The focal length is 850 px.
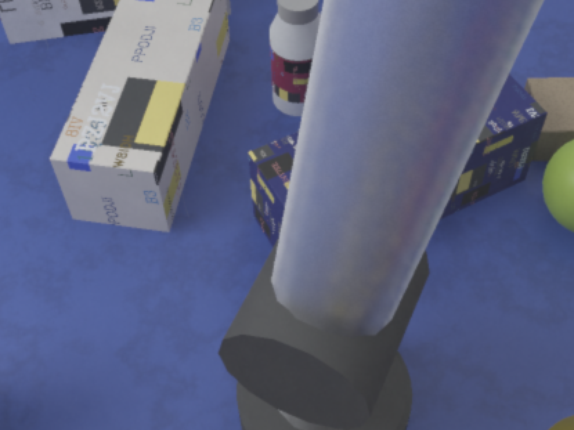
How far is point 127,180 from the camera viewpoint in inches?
22.46

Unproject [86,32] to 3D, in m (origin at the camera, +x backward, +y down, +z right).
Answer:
(-0.739, -0.159, -0.175)

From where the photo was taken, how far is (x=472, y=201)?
61.9 cm

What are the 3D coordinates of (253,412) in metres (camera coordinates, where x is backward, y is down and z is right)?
(-0.494, 0.116, -0.019)

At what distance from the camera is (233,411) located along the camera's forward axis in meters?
0.532

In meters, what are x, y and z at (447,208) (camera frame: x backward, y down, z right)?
(-0.608, -0.005, 0.115)

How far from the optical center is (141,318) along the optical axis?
1.879 feet

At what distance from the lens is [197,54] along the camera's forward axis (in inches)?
24.68

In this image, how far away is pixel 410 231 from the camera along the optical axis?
313 mm

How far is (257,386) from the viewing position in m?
0.429

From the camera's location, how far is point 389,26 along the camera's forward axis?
0.229 m

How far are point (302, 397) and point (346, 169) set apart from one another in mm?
168

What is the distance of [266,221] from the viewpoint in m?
0.592
